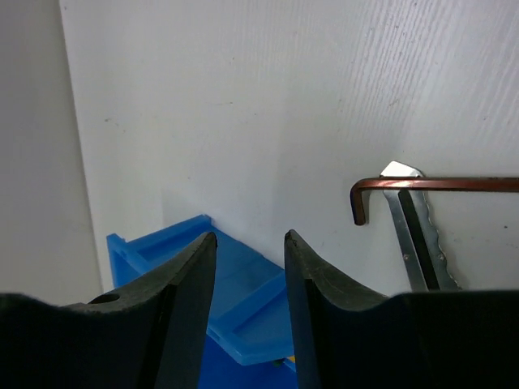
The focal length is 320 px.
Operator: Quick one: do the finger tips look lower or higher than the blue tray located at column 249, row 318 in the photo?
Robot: Higher.
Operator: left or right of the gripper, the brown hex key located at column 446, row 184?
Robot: Right.
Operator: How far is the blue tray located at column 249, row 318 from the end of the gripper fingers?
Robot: 139 millimetres.
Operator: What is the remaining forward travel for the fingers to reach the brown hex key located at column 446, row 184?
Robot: 55 millimetres.
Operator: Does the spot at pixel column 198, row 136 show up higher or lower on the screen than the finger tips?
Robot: Higher.
